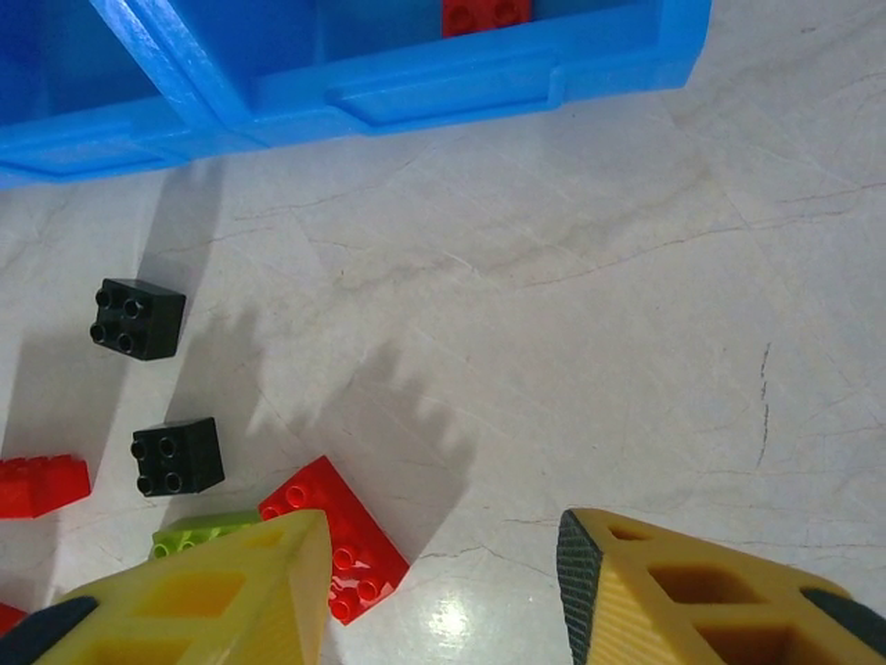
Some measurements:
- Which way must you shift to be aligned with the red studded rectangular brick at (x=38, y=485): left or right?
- left
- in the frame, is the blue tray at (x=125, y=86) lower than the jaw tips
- no
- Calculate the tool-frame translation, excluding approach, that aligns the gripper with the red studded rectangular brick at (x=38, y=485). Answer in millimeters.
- 195 mm to the left, 108 mm down
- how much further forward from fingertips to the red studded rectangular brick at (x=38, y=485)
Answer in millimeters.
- 133 mm
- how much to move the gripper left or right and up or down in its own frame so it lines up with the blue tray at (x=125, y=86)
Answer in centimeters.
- 15.4 cm to the left, 6.5 cm up
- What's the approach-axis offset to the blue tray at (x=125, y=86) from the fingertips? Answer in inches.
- 8.7 in
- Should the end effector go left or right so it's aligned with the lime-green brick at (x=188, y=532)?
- left
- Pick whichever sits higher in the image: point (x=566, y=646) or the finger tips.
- the finger tips
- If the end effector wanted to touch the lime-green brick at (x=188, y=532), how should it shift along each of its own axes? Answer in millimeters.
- 116 mm to the left, 119 mm down, 114 mm forward
